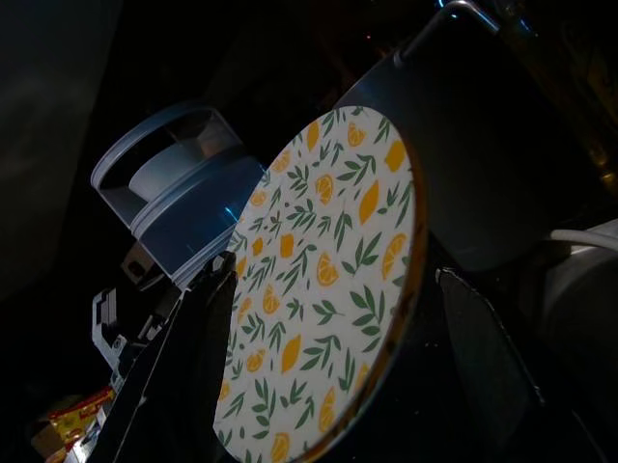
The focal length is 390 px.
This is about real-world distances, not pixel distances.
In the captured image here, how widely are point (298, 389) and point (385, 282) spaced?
6.1 cm

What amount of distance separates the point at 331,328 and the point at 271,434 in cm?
5.2

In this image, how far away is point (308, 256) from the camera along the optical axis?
0.199 m

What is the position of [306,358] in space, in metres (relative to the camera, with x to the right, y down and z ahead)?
(-0.001, 0.056, 0.166)

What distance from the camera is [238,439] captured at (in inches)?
7.09

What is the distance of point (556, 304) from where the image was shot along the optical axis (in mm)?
360

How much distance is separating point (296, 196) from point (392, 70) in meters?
0.202

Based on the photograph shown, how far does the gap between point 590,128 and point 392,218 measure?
1.037ft

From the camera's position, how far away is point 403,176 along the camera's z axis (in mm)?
153

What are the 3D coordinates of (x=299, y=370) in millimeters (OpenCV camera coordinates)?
(-4, 62, 165)

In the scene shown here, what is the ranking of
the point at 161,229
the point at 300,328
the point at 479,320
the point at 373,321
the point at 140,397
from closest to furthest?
the point at 140,397
the point at 479,320
the point at 373,321
the point at 300,328
the point at 161,229

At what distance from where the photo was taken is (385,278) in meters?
0.141

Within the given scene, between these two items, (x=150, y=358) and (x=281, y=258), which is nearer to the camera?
(x=150, y=358)

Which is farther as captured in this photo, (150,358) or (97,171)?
(97,171)

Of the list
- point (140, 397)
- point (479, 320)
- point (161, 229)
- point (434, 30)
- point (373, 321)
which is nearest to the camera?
point (140, 397)

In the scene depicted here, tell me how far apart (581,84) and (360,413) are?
371 millimetres

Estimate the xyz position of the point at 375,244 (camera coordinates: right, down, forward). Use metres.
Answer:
(0.026, 0.008, 0.155)

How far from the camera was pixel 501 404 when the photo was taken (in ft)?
0.246

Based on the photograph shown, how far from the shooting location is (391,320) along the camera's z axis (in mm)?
130

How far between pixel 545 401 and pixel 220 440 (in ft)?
0.554

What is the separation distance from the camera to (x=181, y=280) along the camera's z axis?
486 millimetres

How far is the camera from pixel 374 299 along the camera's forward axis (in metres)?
0.142

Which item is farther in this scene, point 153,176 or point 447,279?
point 153,176
